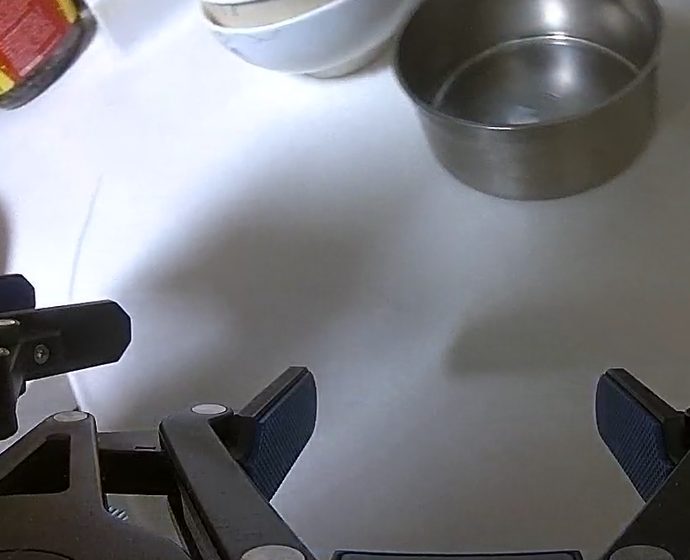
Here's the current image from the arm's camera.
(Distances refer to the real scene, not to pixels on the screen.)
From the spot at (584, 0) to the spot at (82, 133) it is 12.9in.
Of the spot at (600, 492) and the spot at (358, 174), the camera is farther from the spot at (358, 174).
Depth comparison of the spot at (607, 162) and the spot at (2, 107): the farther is the spot at (2, 107).
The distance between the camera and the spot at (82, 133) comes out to 15.8in.
